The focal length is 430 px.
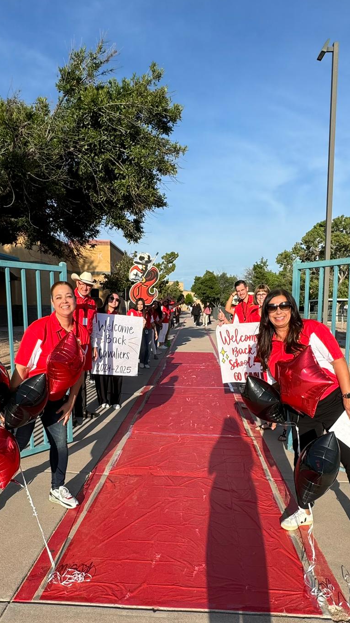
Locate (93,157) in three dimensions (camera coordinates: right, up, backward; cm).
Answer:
(-209, 391, -1125)

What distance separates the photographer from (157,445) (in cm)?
504

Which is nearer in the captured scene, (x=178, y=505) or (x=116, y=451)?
(x=178, y=505)

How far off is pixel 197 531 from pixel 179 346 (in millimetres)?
13430

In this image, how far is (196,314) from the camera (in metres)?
31.5

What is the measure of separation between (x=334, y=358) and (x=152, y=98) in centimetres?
1064

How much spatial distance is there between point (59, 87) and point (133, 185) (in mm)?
3281

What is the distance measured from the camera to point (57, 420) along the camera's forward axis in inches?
130

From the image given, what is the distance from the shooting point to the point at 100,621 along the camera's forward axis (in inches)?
87.8

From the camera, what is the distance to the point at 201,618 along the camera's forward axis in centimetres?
227

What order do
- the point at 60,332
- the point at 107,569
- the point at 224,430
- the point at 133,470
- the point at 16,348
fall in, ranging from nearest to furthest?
the point at 107,569, the point at 60,332, the point at 133,470, the point at 224,430, the point at 16,348

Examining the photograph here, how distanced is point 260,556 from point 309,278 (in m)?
2.78

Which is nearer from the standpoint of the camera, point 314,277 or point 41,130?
point 41,130

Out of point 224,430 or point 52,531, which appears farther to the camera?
point 224,430

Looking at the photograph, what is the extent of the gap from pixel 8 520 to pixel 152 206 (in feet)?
34.8

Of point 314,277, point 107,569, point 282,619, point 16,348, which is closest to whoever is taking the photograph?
point 282,619

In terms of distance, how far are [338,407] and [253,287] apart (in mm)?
56320

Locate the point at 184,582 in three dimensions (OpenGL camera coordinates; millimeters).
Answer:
(59, -1648, -2576)

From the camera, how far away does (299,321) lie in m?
3.01

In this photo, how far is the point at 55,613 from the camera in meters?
2.28

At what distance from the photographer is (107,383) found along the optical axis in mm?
6910

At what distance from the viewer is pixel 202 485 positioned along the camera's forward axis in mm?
3931

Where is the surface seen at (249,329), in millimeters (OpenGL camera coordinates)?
(981, -243, -5700)
